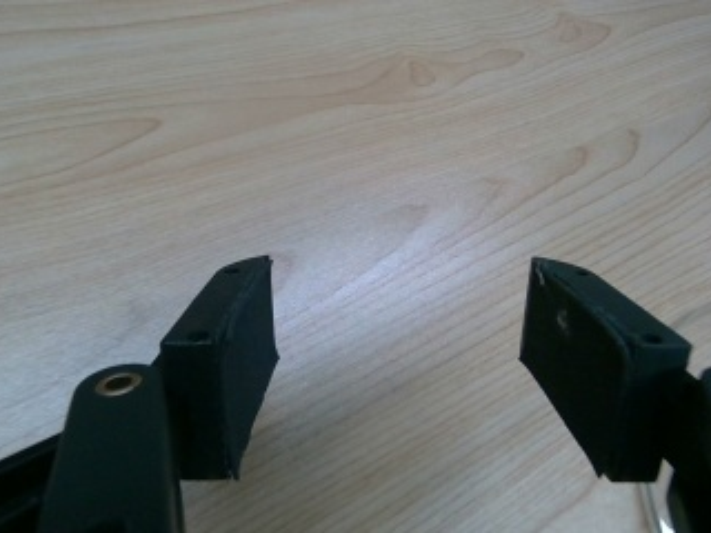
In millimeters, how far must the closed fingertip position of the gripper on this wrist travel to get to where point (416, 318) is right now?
34

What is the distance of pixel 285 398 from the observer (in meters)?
0.124

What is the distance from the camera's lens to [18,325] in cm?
11.7

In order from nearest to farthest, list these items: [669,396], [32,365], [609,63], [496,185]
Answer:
[669,396], [32,365], [496,185], [609,63]

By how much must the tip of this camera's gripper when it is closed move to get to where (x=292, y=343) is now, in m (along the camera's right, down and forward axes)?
(-0.027, 0.014, 0.019)

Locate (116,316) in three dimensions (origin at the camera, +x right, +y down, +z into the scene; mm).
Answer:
(-62, 13, 124)

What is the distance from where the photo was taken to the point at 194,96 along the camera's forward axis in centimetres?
16.5

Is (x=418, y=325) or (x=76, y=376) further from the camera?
(x=418, y=325)

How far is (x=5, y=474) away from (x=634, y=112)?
25.3cm

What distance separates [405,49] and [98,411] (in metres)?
0.189

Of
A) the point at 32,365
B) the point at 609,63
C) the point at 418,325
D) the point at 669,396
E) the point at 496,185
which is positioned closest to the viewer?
the point at 669,396

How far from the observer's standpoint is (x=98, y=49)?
16.6cm

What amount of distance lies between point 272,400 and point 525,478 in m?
0.070

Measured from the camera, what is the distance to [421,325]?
143 mm

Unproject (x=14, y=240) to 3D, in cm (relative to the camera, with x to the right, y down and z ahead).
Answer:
(-9.1, -0.7, 12.7)

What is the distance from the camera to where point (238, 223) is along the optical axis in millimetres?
145

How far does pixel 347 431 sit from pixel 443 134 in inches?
4.58

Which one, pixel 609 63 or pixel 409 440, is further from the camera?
pixel 609 63

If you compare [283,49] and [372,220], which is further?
[283,49]

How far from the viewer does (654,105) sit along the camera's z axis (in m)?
0.226

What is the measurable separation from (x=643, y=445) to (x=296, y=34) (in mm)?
183

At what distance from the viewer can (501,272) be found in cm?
15.9

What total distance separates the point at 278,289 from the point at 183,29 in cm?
11.3

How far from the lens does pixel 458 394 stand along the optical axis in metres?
0.135

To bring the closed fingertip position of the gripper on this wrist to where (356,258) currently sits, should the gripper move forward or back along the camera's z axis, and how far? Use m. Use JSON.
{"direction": "forward", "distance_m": 0.036}

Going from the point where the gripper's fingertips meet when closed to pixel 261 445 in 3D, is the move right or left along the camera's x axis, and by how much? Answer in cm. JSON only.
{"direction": "left", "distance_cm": 3.2}

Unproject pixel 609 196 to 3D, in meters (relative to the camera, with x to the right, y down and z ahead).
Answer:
(0.099, -0.027, 0.188)
